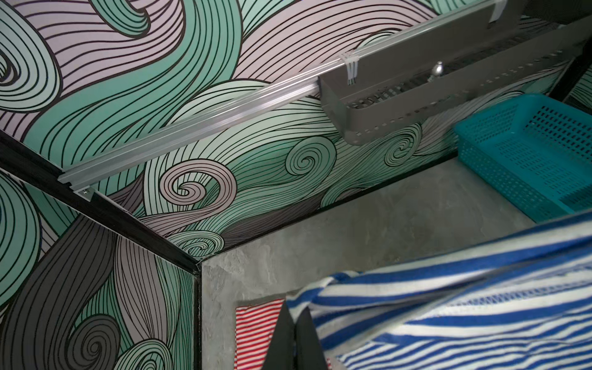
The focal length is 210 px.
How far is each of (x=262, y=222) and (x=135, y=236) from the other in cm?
32.1

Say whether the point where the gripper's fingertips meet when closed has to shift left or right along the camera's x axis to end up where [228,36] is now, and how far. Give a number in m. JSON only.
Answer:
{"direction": "left", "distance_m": 0.097}

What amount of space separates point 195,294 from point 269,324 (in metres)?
0.26

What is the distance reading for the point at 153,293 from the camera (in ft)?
1.61

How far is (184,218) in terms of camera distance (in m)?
0.55

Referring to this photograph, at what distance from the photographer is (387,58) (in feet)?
1.23

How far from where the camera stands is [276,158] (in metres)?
0.51

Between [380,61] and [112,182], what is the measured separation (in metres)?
0.56

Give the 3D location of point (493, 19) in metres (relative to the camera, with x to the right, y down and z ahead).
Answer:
(0.370, -0.291, 0.382)

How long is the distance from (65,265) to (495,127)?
42.20 inches

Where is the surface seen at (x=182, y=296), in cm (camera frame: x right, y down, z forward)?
(-31.0, 28.6, 58.7)

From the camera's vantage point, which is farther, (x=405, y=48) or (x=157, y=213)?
(x=157, y=213)

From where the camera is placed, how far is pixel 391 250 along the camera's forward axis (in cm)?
54.2

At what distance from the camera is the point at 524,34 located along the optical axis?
40.2 cm

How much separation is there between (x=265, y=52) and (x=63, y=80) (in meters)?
0.29

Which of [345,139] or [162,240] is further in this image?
[162,240]

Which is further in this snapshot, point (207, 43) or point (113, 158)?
point (113, 158)

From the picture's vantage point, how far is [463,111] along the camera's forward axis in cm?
59.3

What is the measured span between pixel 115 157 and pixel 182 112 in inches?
5.32

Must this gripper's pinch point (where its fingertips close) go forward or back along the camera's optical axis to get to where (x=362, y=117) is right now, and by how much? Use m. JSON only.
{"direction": "forward", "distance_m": 0.201}

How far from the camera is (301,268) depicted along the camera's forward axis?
1.872 feet

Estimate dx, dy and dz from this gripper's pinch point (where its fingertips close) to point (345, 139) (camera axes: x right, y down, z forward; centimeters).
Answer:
(8.6, -12.4, 24.0)

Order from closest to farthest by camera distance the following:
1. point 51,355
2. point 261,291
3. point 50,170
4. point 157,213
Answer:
1. point 51,355
2. point 50,170
3. point 157,213
4. point 261,291

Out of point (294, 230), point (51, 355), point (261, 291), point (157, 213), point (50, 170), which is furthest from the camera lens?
point (294, 230)

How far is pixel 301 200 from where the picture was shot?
640 mm

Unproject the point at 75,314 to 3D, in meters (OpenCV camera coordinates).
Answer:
(-0.348, 0.188, 0.331)

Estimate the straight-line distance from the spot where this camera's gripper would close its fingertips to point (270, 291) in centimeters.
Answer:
50.6
